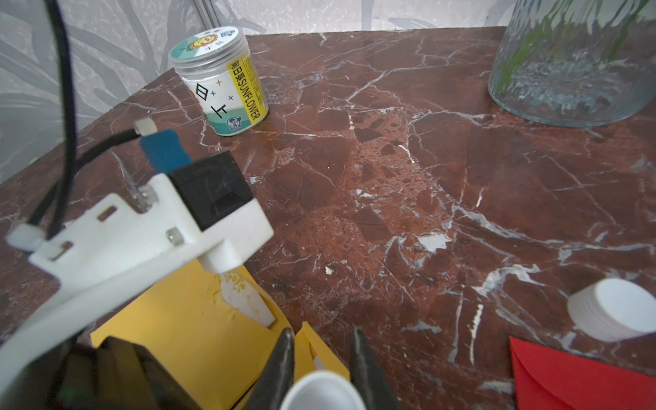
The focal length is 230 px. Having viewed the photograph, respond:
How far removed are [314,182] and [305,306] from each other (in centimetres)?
10.6

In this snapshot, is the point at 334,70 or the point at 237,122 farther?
the point at 334,70

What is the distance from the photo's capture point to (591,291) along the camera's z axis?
0.12 metres

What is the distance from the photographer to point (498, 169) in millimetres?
193

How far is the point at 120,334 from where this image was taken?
16.4cm

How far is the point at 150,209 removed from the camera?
8.9 centimetres

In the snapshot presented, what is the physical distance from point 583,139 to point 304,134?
0.831 feet

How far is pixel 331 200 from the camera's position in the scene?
203 millimetres

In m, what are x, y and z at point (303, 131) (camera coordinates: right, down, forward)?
(-0.020, -0.083, 0.271)

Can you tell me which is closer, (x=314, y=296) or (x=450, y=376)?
(x=450, y=376)

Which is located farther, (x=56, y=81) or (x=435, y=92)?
(x=56, y=81)

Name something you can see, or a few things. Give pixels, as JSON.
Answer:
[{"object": "cap", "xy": [610, 308]}]

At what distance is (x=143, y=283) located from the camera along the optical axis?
0.252 feet

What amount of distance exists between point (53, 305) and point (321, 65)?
38.8cm

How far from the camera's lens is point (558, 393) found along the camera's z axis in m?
0.11

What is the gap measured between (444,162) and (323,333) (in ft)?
0.55

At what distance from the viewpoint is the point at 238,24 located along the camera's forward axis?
559mm

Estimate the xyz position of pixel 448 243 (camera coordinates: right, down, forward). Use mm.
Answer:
(91, 24, 163)
